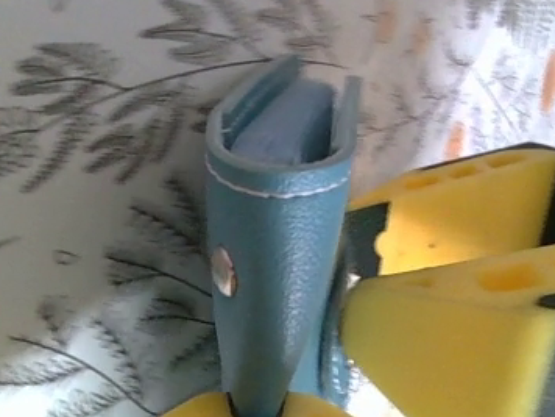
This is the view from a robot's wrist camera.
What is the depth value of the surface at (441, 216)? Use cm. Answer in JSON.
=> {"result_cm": 16.4}
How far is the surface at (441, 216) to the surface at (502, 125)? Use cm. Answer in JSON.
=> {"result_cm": 17.7}
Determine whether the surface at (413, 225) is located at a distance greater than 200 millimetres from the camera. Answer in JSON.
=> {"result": false}
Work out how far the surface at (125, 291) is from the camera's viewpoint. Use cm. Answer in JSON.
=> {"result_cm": 11.4}
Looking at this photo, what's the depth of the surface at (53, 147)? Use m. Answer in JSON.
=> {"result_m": 0.095}
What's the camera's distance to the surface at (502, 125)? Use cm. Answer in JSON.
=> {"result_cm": 31.9}
